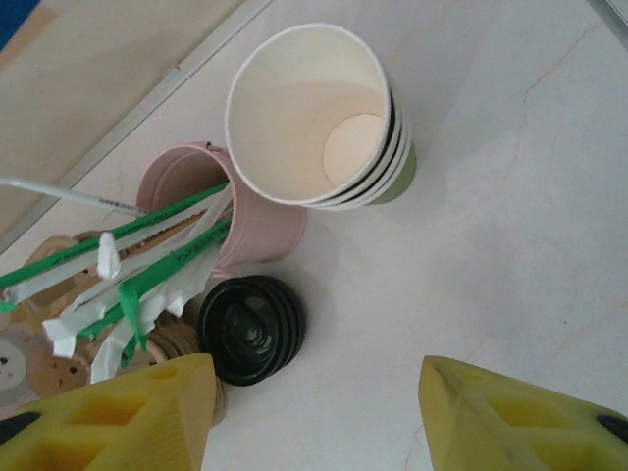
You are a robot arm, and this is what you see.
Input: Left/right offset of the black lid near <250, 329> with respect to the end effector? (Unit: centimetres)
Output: left 6.0 cm
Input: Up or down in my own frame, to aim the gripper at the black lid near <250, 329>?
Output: down
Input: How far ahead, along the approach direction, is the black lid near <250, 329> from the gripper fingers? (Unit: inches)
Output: roughly 8.2 in
